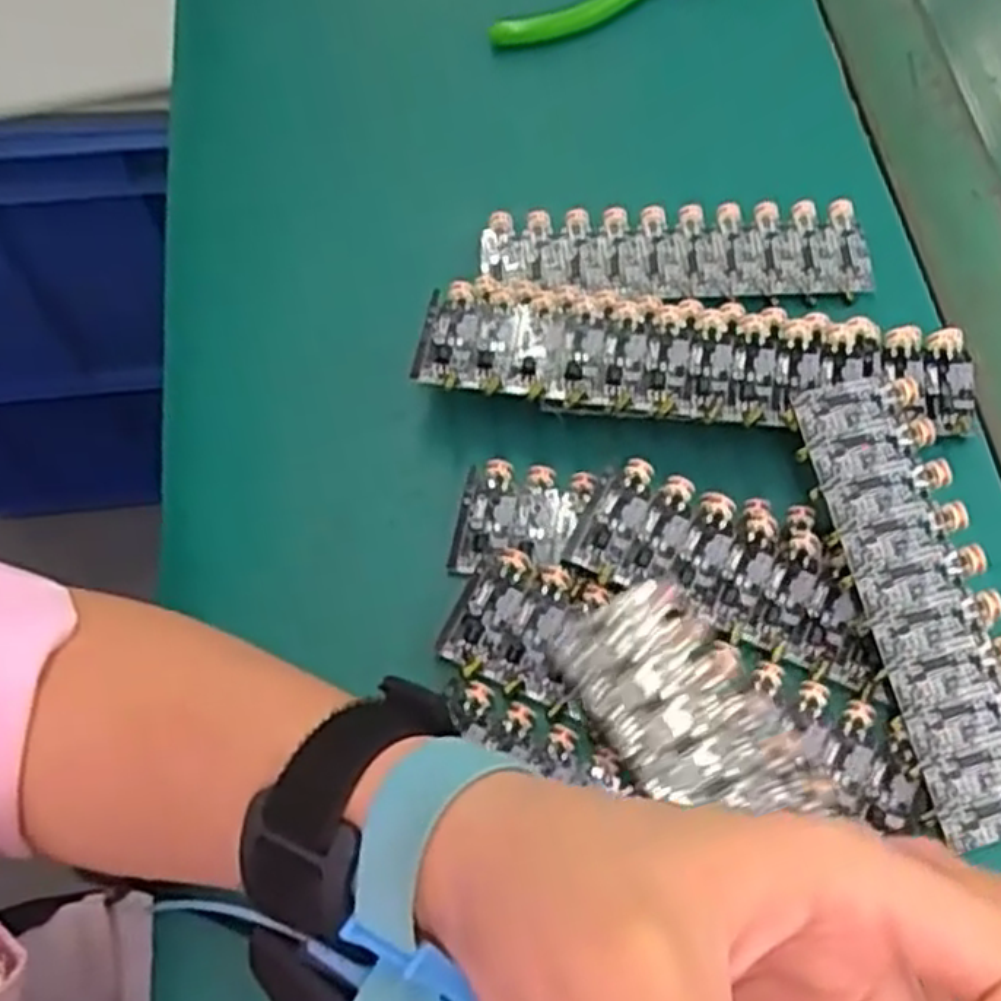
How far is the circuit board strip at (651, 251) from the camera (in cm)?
40.6
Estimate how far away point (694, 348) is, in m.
0.363
